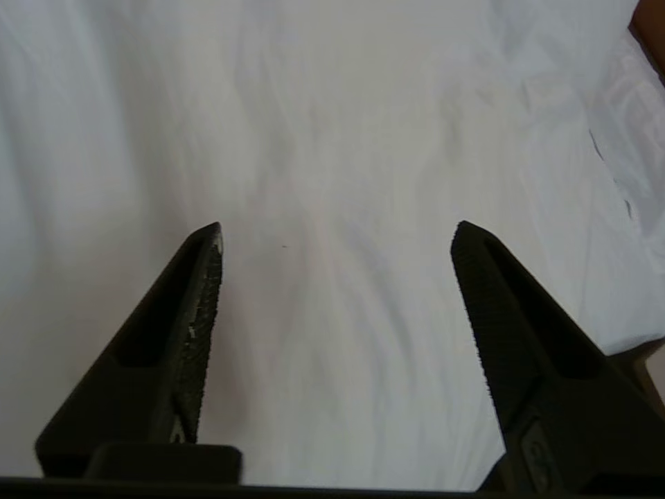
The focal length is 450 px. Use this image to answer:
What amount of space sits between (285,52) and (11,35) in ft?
0.357

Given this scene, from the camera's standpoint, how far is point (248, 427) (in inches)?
5.72

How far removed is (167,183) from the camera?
0.481 feet

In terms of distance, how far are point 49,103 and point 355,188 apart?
119mm

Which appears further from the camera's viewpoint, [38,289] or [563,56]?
[563,56]

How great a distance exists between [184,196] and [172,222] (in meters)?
0.011

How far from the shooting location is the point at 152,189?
0.143m

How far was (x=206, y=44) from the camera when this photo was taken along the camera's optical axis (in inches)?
6.96

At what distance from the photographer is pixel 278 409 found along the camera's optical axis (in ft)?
0.500

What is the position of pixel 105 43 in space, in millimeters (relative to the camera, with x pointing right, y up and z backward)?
(-77, 70, -149)

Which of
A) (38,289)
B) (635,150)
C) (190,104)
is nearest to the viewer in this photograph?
(38,289)

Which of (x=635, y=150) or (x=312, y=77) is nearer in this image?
(x=312, y=77)

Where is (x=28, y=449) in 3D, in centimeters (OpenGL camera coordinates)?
(-7.9, -5.2, -11.0)

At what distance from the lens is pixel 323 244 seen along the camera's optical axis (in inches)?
6.95

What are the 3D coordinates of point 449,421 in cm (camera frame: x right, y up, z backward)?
(5.5, -8.1, -21.6)

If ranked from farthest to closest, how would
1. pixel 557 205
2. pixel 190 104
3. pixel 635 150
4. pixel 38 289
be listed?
pixel 635 150 → pixel 557 205 → pixel 190 104 → pixel 38 289

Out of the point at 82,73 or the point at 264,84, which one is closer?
the point at 82,73

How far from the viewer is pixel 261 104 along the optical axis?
0.183 meters

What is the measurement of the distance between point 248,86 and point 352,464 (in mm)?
155

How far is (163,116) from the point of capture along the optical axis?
154mm

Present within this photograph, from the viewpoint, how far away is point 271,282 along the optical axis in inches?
6.24

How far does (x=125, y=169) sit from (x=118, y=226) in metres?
0.020

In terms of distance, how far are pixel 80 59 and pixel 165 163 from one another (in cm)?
4.3
